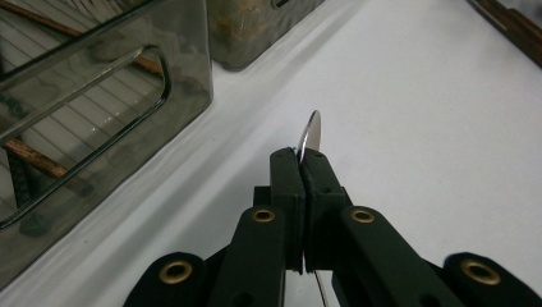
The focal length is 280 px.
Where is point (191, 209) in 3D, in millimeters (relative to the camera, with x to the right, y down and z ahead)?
(-39, 28, 136)

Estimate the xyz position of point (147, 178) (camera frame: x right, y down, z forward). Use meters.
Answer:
(-0.062, 0.013, 0.141)

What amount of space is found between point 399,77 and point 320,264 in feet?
0.572

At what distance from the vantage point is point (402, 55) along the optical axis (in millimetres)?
221

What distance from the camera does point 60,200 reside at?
4.27 inches

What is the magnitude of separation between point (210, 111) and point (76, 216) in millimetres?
87

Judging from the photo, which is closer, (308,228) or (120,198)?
(308,228)

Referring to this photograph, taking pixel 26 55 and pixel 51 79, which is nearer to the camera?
pixel 51 79

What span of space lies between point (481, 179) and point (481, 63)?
0.120 meters

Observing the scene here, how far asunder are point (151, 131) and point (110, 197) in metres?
0.038

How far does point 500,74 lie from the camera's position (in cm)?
22.4

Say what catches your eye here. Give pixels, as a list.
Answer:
- thin shiny steel spoon (311, 131)

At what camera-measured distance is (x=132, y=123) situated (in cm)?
12.1

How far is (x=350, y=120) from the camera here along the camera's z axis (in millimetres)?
178

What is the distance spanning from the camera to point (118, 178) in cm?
13.2

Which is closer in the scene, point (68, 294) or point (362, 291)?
point (362, 291)

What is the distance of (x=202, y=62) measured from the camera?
0.455 ft

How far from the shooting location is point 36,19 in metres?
0.182
